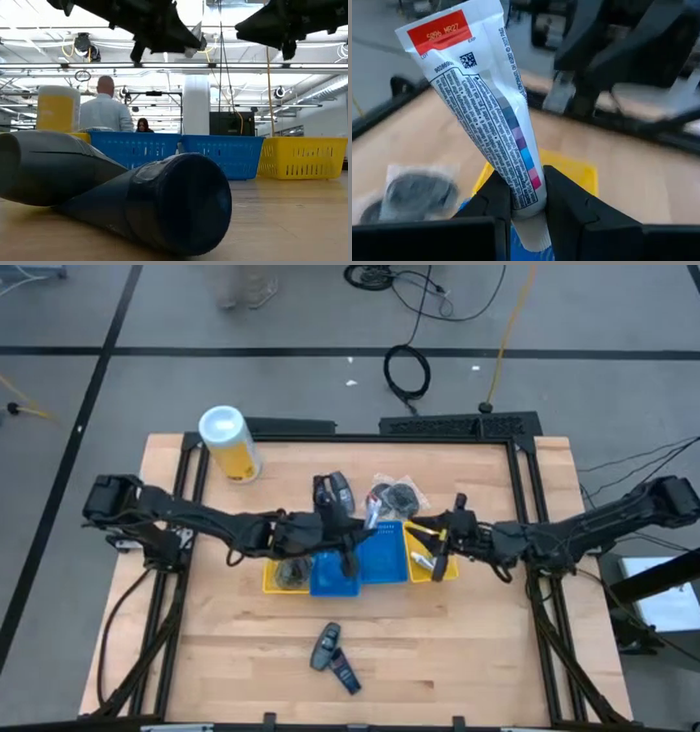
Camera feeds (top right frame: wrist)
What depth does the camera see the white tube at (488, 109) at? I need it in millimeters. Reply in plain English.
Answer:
From the viewpoint of this photo, the white tube at (488, 109) is 80 mm away.
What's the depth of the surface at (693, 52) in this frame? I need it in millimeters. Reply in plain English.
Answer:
From the lens, the surface at (693, 52) is about 170 mm away.
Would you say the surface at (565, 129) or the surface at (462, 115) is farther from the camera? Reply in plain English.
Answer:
Of the pair the surface at (565, 129) and the surface at (462, 115), the one farther out is the surface at (565, 129).
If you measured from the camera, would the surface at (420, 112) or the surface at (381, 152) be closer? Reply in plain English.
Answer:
Measured from the camera, the closer of the surface at (420, 112) and the surface at (381, 152) is the surface at (381, 152).
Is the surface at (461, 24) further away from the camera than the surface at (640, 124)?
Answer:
No
